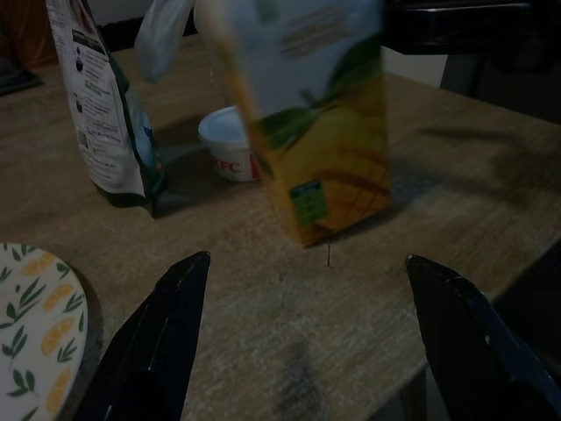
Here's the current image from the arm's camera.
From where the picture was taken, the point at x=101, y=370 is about 0.065 m away.
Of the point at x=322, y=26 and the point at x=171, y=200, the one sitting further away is the point at x=171, y=200.
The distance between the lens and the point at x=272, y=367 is 0.188 m.
